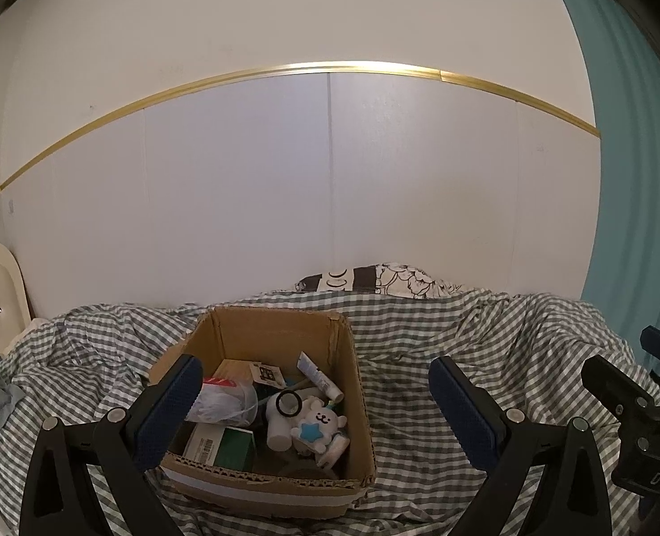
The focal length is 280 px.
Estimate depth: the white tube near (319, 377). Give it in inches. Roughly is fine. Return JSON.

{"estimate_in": 15}

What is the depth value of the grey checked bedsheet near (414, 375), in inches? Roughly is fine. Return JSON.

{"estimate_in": 18}

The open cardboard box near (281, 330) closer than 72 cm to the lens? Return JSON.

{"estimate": true}

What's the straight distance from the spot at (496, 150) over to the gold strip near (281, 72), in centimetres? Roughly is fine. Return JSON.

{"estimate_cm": 42}

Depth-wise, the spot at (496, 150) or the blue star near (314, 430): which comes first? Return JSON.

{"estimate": "blue star near (314, 430)"}

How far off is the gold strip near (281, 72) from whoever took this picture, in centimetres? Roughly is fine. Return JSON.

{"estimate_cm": 38}

